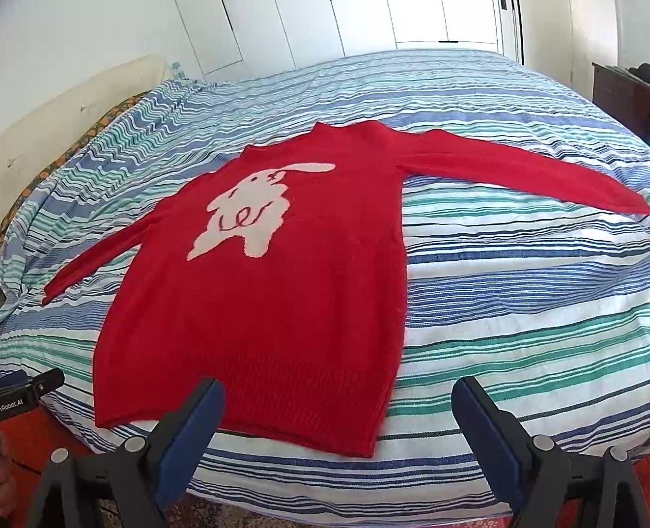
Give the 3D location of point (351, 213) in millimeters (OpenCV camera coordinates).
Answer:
(26, -50, 295)

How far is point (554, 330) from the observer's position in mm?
153

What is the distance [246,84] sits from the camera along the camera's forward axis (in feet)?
4.386

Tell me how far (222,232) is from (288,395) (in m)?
0.224

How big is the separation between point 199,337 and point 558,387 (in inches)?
10.08

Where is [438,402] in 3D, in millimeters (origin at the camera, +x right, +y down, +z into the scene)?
(63, 76, 147)

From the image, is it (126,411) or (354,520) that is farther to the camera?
(126,411)

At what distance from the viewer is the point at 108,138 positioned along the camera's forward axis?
83.7 centimetres

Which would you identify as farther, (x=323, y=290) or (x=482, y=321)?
(x=323, y=290)

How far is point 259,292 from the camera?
0.244m

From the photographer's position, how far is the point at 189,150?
28.42 inches

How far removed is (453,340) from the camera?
0.576ft

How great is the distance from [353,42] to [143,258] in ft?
7.319

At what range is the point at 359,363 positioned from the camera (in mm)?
174

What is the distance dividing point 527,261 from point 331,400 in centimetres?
18.6

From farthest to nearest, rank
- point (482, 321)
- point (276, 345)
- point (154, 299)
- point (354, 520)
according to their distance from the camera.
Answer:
1. point (154, 299)
2. point (276, 345)
3. point (482, 321)
4. point (354, 520)

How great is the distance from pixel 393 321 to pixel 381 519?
127 mm

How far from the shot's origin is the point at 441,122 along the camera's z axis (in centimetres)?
43.9

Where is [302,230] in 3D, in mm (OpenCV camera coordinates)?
(-22, -33, 294)

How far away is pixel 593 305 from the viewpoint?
153 millimetres

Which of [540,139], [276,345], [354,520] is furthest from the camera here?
[540,139]

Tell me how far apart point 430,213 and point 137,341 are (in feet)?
1.012
